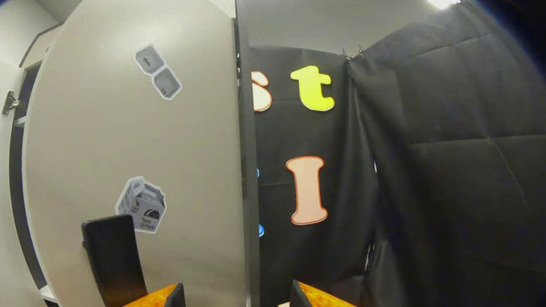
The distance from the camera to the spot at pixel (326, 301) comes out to 95 millimetres.
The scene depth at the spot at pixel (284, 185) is 847 millimetres.
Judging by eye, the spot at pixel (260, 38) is 1069 millimetres from the camera.
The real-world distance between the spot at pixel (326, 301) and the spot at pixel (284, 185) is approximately 753 millimetres.
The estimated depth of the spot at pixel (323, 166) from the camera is 924 millimetres.
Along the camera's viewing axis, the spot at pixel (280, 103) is 950 millimetres out.
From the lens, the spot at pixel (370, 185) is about 931 millimetres away.
